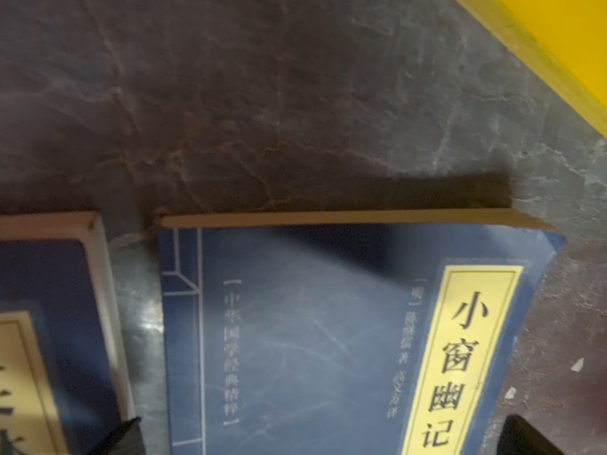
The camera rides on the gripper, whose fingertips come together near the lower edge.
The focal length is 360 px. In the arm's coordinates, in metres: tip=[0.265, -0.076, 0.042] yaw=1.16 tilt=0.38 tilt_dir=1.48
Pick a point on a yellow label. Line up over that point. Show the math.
Yellow label: at (477, 289)
Going straight down, the gripper lands at: (290, 374)
Offset right in the image ~ 0.067 m
Offset up in the image ~ 0.018 m
Image right, in the arm's axes = (cos(yaw), sin(yaw)) = (cos(1.16), sin(1.16)) = (0.399, 0.917)
Image up, in the arm's axes = (-sin(yaw), cos(yaw)) = (-0.917, 0.399)
Move = offset right * image right + offset up * image up = 0.067 * (0.399, 0.917) + 0.018 * (-0.917, 0.399) = (0.010, 0.069) m
New position = tip + move = (0.265, -0.076) + (0.010, 0.069) = (0.275, -0.007) m
Distance to move = sqrt(0.010**2 + 0.069**2) = 0.070 m
Already lined up (within 0.02 m)? 0.070 >= 0.02, so no
